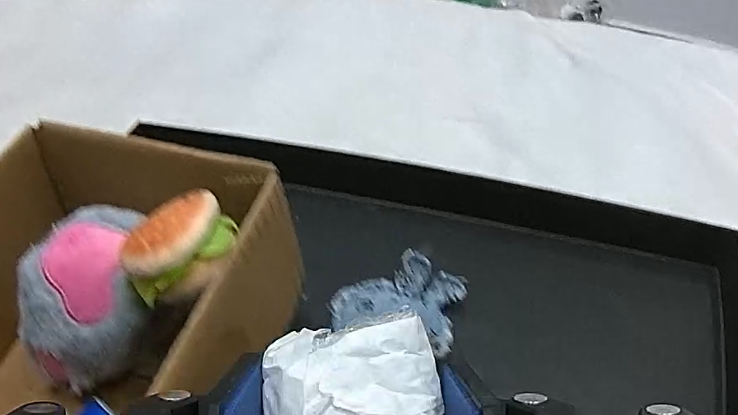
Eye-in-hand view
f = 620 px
### The burger plush at pixel (175, 253) width?
49 mm wide.

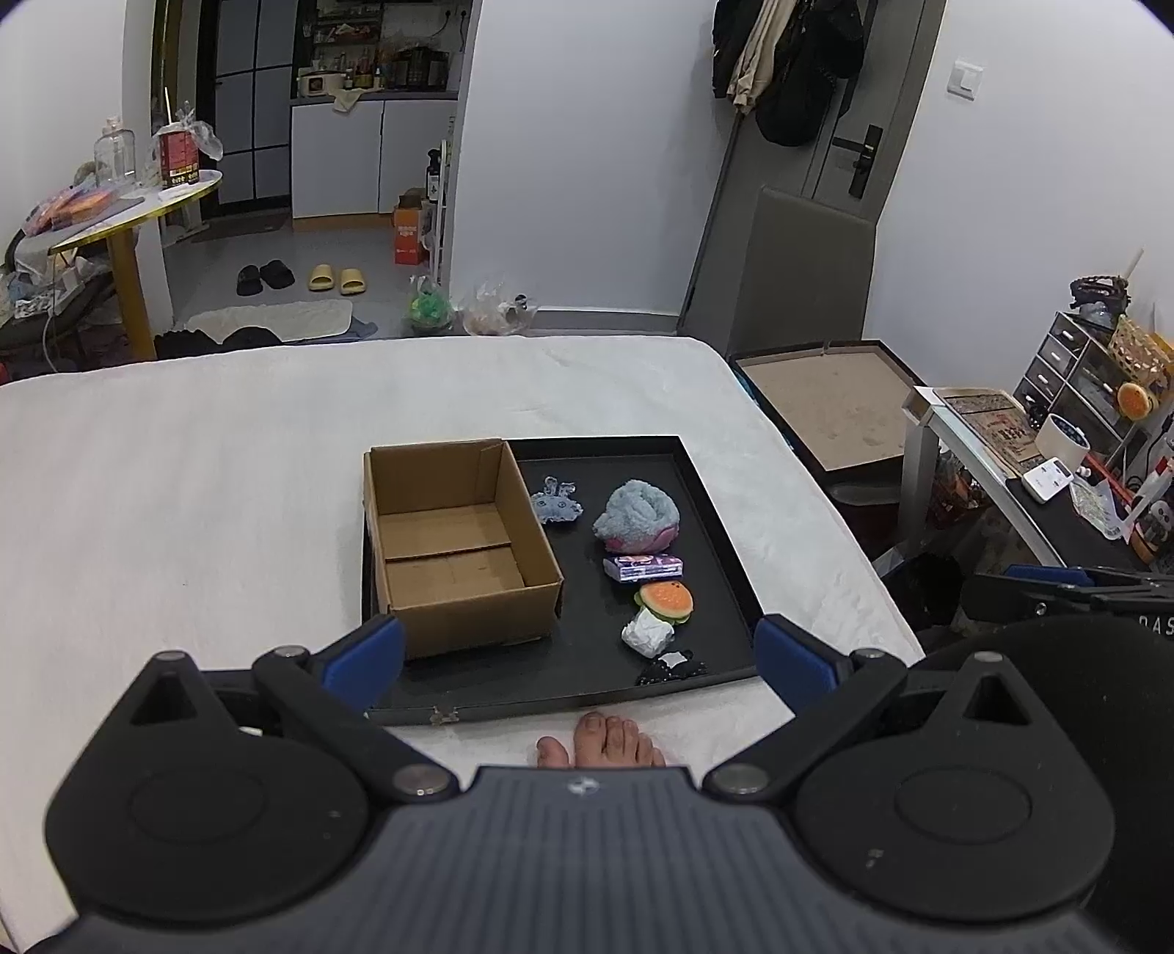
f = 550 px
### The light blue fluffy cloth at pixel (642, 518) width?
83 mm wide.

